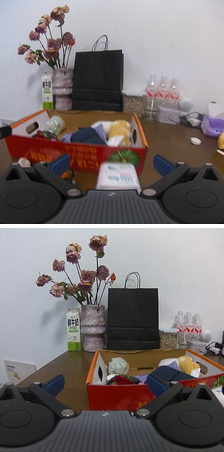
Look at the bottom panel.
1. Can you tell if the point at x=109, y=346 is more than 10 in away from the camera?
Yep.
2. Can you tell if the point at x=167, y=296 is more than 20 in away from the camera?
Yep.
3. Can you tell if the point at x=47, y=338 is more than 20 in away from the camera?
Yep.
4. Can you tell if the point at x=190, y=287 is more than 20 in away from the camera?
Yep.
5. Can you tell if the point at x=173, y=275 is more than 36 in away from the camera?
Nope.
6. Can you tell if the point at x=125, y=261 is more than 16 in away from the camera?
Yep.
